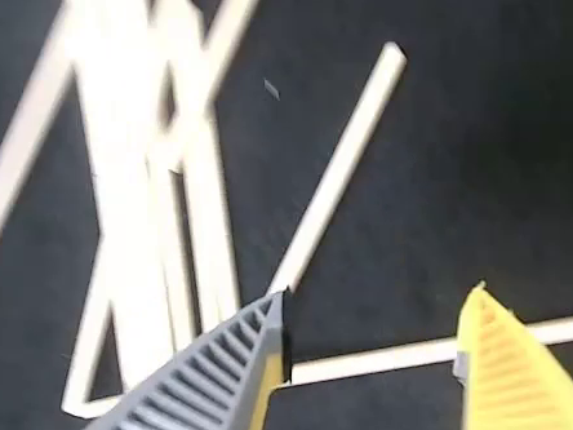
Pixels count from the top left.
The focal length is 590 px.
Does the crosswise chopstick at pixel [436, 349] sit beyond the 30 cm mark from the camera? (yes/no)
Answer:
No
Does the spot at [520, 404] sit beyond the 15 cm mark from the camera? (yes/no)
Answer:
No
Does the spot at [359, 369] sit beyond the 10 cm mark from the camera? (yes/no)
Answer:
Yes
Does the spot at [227, 151] sit beyond the 40 cm mark from the camera? (yes/no)
Answer:
No
Does the spot at [103, 56] sit beyond the 20 cm mark from the camera? (yes/no)
Answer:
Yes
Does the spot at [67, 333] sit beyond the 14 cm mark from the camera? (yes/no)
Answer:
Yes
From where this photo was taken, how far away is the spot at [84, 115]? [centimeters] Round it. Tell me briefly.
Answer:
Its depth is about 25 cm.
